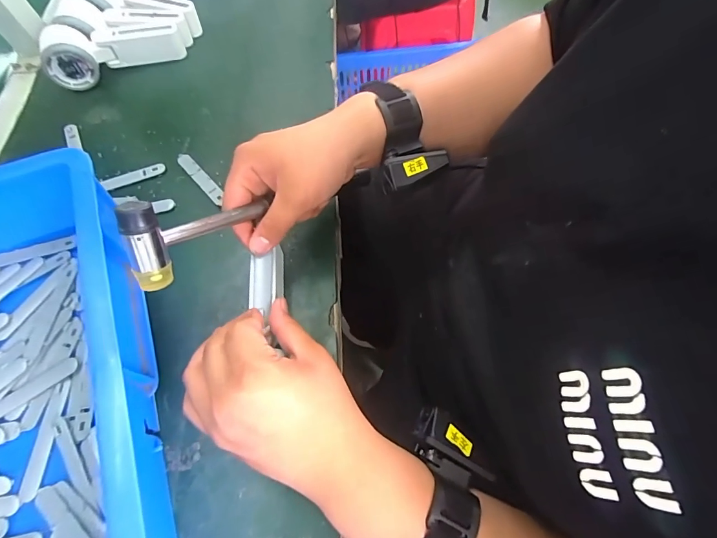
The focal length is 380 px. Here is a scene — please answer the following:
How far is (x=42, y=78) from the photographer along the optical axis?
1.595 ft

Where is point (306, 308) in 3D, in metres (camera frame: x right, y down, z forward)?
(-0.051, 0.038, 0.363)

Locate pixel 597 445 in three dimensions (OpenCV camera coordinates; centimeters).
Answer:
(12.5, 9.2, 19.6)

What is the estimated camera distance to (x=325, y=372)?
0.885ft

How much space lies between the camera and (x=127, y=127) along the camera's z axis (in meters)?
0.466

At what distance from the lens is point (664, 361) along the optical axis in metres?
0.177

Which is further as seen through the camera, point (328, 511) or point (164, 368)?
point (164, 368)

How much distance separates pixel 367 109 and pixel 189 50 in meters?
0.374

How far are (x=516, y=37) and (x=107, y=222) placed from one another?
0.440 metres

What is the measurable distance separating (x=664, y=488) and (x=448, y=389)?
0.669 feet

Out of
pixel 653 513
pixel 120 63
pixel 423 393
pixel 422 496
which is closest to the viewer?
pixel 653 513

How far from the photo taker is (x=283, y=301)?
0.315 metres

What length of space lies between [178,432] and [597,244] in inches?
13.81

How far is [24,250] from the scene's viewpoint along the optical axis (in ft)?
1.263

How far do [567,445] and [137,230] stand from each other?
0.958ft

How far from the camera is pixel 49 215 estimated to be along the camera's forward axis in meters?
0.372

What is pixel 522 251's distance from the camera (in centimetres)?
28.6

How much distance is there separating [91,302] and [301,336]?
21.0cm

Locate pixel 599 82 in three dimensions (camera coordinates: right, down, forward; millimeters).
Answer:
(144, -112, 225)

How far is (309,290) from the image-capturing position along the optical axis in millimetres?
371

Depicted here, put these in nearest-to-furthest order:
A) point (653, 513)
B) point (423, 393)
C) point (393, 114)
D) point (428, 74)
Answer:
point (653, 513)
point (393, 114)
point (428, 74)
point (423, 393)

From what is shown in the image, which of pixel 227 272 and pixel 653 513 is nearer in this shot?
pixel 653 513
